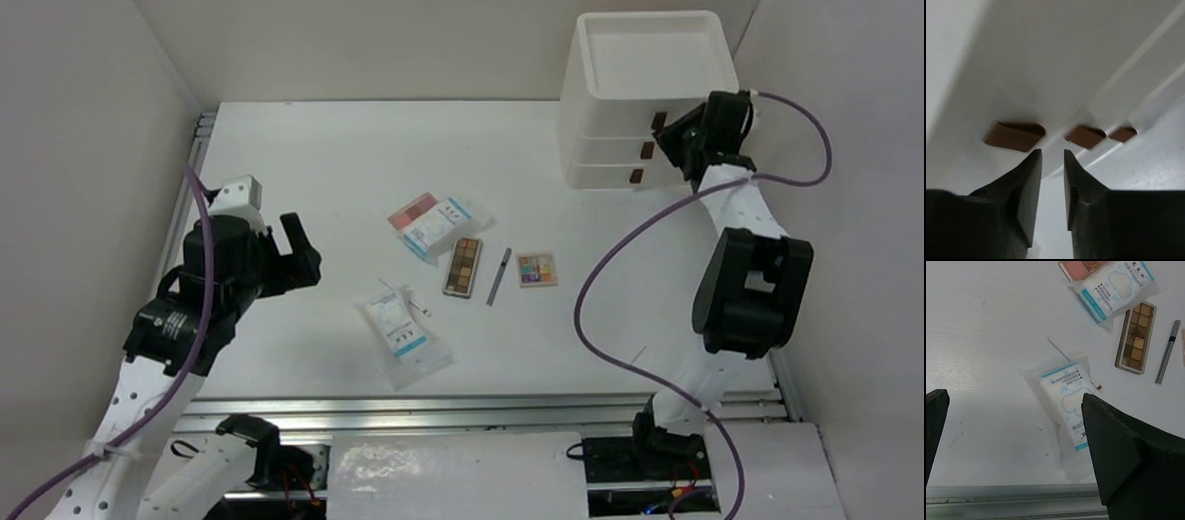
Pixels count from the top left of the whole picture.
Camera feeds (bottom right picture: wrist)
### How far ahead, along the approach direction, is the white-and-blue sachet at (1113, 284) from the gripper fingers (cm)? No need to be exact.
28

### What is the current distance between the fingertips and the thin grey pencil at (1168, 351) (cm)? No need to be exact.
40

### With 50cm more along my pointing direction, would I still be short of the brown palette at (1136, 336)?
no

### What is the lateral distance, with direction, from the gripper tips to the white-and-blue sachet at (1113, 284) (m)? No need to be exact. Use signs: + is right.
+0.15

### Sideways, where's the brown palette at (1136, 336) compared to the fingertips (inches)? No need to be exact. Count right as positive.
+8

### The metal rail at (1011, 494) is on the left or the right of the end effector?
left

